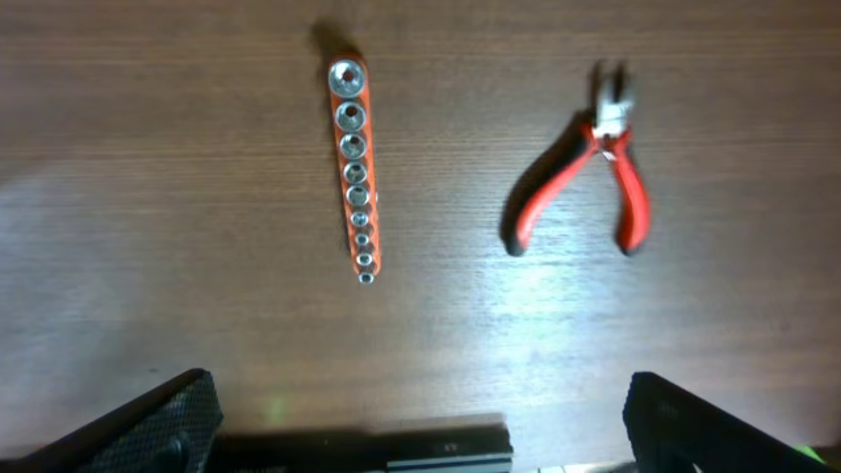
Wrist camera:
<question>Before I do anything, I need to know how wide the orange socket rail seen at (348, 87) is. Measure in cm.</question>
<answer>1.7 cm</answer>
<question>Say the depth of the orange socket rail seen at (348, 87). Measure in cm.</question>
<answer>18.7 cm</answer>
